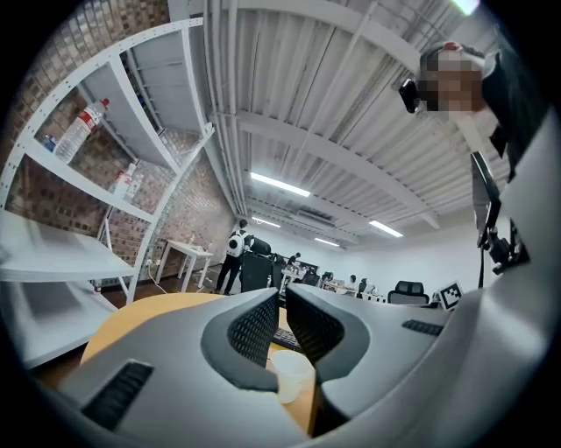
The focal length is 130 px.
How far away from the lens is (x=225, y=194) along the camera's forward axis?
331.9 cm

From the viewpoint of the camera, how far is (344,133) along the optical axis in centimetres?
155.2

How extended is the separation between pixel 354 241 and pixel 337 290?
1.90 metres

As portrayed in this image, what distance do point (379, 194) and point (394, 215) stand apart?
102.9 centimetres

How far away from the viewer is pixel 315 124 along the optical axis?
1.58 metres

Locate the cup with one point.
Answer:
(291,377)

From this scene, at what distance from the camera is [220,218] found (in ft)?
12.00

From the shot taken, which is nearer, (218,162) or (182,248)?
(182,248)

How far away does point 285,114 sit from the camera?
4.998 ft

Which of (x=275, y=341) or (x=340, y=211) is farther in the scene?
(x=340, y=211)

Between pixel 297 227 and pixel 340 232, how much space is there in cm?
151.3

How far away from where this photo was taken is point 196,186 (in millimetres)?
2010

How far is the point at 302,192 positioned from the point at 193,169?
1.85 meters

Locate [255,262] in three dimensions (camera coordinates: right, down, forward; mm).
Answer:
(-285, 412, 1348)

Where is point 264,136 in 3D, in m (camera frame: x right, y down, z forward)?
(-0.312, -1.489, 2.004)

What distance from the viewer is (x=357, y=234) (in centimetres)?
437.6

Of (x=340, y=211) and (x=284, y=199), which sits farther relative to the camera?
(x=284, y=199)

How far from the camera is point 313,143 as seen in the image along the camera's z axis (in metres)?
1.71
